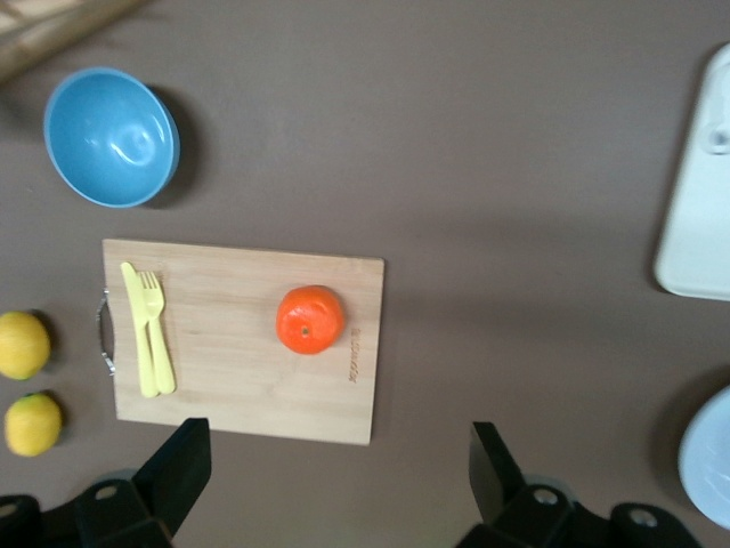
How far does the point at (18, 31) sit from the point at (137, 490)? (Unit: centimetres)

My estimate is 52.8 cm.

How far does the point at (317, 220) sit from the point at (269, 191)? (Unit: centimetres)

My estimate is 6.4 cm.

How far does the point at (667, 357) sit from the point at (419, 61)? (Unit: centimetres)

My estimate is 45.2 cm.

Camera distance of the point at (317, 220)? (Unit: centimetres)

Somewhere near 51.1 cm.

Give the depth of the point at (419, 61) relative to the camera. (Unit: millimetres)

464 mm, roughly.

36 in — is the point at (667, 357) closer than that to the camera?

Yes

